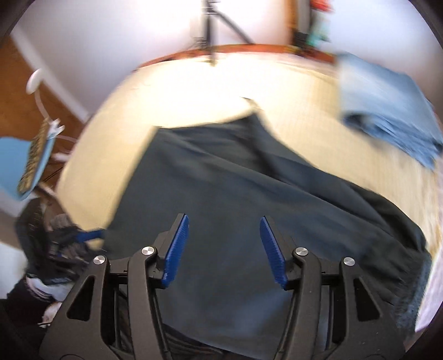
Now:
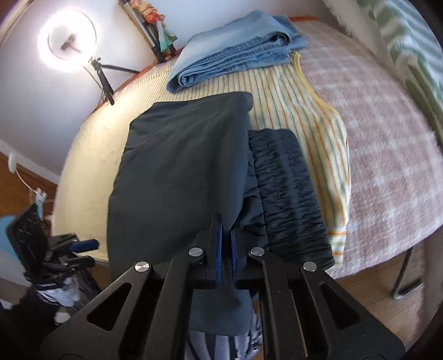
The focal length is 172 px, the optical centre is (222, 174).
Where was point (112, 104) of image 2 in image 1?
[211, 66]
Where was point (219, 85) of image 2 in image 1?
[394, 160]
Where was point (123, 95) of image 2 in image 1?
[233, 63]
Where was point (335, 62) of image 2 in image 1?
out of view
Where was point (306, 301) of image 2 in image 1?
on the gripper
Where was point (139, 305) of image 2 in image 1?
on the gripper
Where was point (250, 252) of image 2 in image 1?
on the gripper
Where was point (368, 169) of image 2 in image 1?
out of view
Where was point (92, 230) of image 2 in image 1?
hidden
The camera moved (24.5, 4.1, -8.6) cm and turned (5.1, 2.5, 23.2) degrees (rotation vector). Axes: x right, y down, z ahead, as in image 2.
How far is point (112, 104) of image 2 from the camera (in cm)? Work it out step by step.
In image 1: (211, 66)
Lens distortion: too large to triangulate
Depth by eye ≈ 46.4 cm
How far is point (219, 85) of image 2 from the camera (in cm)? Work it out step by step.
In image 1: (394, 160)
Lens distortion: too large to triangulate
Depth by eye ≈ 26.5 cm
